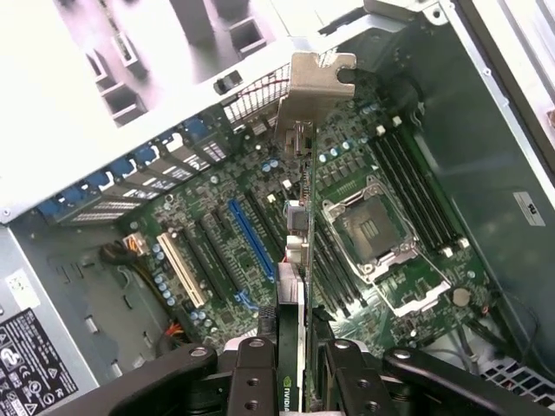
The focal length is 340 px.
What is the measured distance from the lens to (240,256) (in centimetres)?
37.1

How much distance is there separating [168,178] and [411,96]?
0.25 m

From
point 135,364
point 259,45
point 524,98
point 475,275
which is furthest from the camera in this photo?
point 475,275

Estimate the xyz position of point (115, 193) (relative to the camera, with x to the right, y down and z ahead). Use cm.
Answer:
(-13.3, -1.5, 28.0)

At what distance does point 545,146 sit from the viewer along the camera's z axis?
0.22 meters

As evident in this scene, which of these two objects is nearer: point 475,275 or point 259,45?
point 259,45

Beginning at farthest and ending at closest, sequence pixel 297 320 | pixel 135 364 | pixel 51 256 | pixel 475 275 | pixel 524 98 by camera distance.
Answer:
pixel 475 275 > pixel 135 364 > pixel 51 256 > pixel 524 98 > pixel 297 320

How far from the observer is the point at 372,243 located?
1.213 ft

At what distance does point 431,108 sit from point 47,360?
0.37m

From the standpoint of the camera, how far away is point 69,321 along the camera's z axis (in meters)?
0.23

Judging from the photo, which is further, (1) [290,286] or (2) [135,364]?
(2) [135,364]

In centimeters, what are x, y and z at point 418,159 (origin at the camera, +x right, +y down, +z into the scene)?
(15.5, -5.7, 37.2)

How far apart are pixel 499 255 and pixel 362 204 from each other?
14.2 cm

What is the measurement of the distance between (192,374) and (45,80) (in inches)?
16.69

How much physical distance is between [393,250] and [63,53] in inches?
16.89

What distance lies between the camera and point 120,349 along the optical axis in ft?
0.88

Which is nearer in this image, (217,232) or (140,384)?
(140,384)

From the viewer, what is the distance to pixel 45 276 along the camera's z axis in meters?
0.23

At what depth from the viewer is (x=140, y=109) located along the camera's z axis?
0.36m

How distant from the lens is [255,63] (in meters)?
0.22

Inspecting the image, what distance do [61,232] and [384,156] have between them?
1.042 feet

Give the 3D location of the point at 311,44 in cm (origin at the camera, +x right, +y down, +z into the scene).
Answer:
(2.4, -11.6, 23.5)

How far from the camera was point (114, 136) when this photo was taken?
22.0 centimetres
